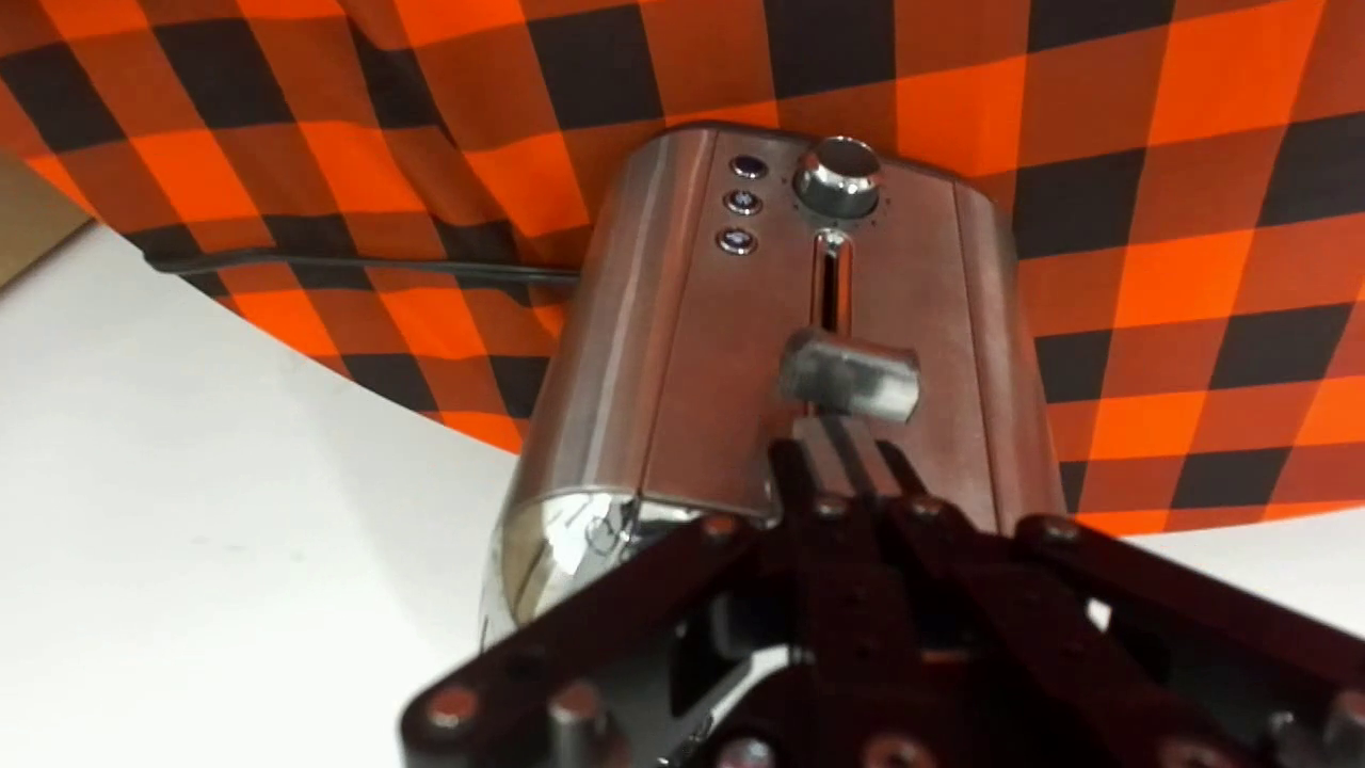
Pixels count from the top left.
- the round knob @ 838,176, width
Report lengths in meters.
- 0.024m
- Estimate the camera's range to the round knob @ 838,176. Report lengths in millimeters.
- 227mm
